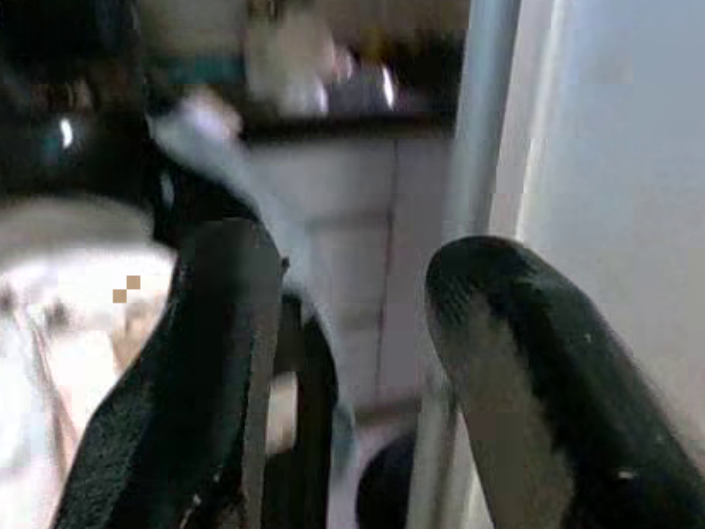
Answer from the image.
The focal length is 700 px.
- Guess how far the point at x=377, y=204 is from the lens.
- ~100.8 cm
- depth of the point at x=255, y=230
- ~9.5 cm
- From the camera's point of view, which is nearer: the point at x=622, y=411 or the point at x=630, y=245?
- The point at x=622, y=411
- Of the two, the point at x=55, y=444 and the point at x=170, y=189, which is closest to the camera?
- The point at x=55, y=444
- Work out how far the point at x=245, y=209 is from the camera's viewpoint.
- ~45.3 cm
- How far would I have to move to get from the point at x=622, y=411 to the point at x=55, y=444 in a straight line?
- ~31.5 cm
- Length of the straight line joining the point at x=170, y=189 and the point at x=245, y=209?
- ~11.6 cm
